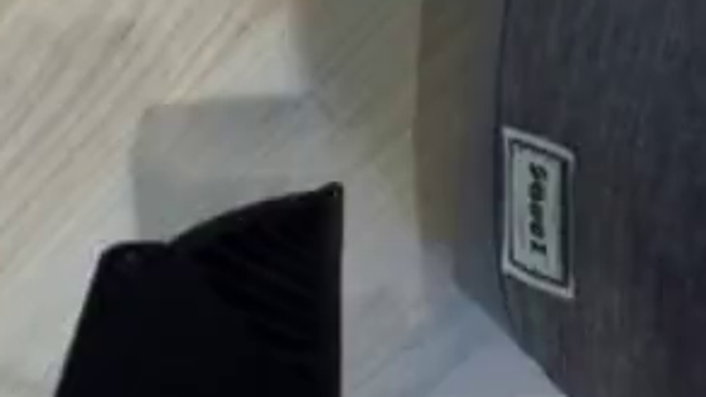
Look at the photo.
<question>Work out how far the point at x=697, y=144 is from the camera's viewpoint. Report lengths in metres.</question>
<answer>0.157 metres</answer>
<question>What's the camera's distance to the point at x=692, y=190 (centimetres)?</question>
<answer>16.0 centimetres</answer>
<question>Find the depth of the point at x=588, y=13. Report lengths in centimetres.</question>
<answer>17.1 centimetres</answer>
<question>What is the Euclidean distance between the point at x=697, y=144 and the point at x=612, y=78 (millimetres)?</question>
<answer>21 millimetres</answer>
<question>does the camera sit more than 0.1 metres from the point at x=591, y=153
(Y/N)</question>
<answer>Y</answer>
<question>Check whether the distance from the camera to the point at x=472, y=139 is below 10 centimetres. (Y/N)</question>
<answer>N</answer>
